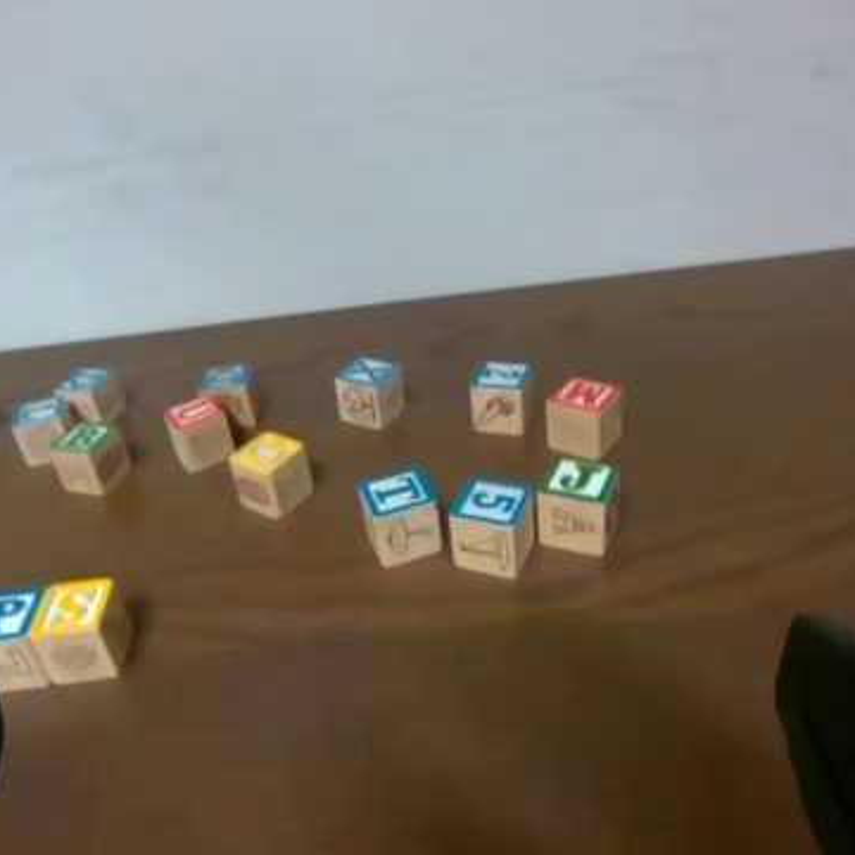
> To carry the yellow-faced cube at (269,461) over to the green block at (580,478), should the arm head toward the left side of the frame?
no
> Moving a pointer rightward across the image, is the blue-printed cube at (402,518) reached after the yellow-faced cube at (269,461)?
yes
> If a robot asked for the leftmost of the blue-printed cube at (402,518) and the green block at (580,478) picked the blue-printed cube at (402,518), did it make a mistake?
no
